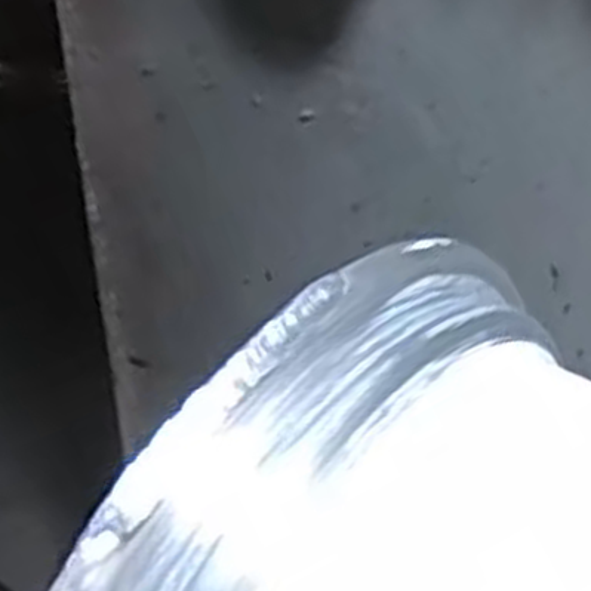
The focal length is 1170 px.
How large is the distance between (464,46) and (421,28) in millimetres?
31

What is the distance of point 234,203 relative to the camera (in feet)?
3.08

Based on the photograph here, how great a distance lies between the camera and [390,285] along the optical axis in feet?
1.43

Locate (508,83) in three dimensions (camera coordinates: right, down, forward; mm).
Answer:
(135, -134, 742)

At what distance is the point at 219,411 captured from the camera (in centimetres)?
36.8

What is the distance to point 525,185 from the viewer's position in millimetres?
768

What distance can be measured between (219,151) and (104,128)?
4.31 inches

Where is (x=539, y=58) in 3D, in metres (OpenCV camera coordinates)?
(0.151, -0.146, 0.722)

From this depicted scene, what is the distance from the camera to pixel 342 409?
38.4 cm

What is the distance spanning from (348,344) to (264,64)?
48.9 cm

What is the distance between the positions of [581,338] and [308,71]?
0.870ft

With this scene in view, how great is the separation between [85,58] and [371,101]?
26.2 cm

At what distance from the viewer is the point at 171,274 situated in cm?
101.0

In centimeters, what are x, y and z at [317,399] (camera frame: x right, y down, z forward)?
(0.7, 3.4, 38.5)

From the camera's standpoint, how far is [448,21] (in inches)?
29.41

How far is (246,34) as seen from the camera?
85.4 centimetres

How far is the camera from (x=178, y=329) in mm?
1026

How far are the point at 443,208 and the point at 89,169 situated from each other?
0.33 m
